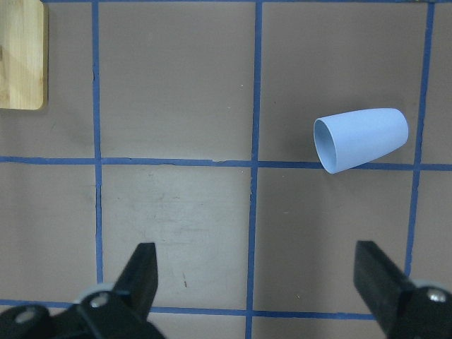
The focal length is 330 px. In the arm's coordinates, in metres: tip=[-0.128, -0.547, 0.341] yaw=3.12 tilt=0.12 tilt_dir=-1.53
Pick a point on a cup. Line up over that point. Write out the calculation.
Cup: pixel (350, 139)
Where the gripper would land: (246, 174)
Error right in the picture ~ 0.129 m
Error up in the picture ~ 0.050 m
Picture right, in the arm's axes = (cos(yaw), sin(yaw)) = (cos(3.12), sin(3.12)) = (-1.000, 0.022)
Picture up, in the arm's axes = (-sin(yaw), cos(yaw)) = (-0.022, -1.000)
Move = error right * picture right + error up * picture up = 0.129 * (-1.000, 0.022) + 0.050 * (-0.022, -1.000) = (-0.130, -0.047) m
Goal = tip + move = (-0.128, -0.547) + (-0.130, -0.047) = (-0.258, -0.594) m
Length of the move = sqrt((-0.130)**2 + (-0.047)**2) = 0.138 m
Lined up before the move (within 0.02 m)? 0.138 >= 0.02, so no
